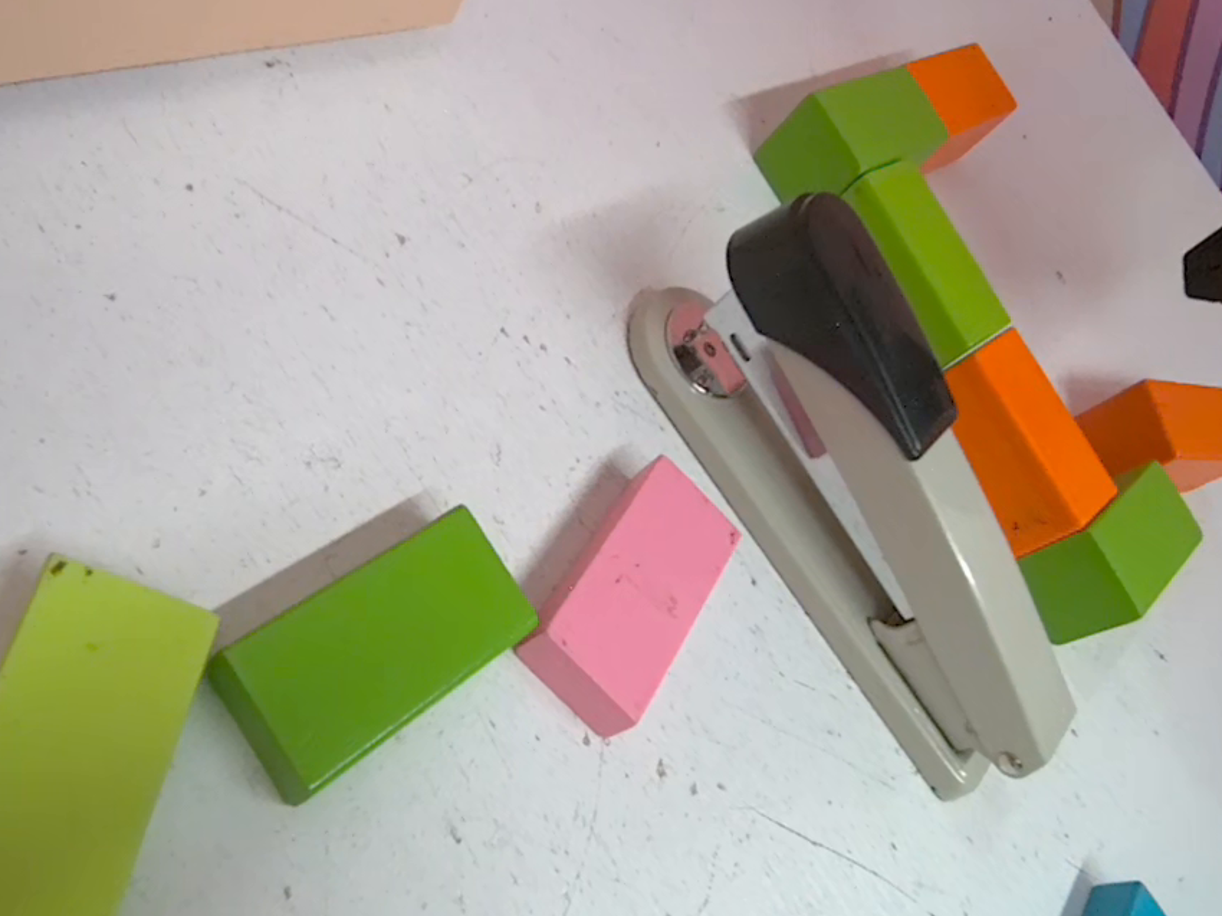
the green brick at (388,639), width Answer: about 2.8 centimetres
the stapler at (791,374), width Answer: about 5.2 centimetres
Find the bigger object: the green brick at (388,639) or the stapler at (791,374). Answer: the stapler
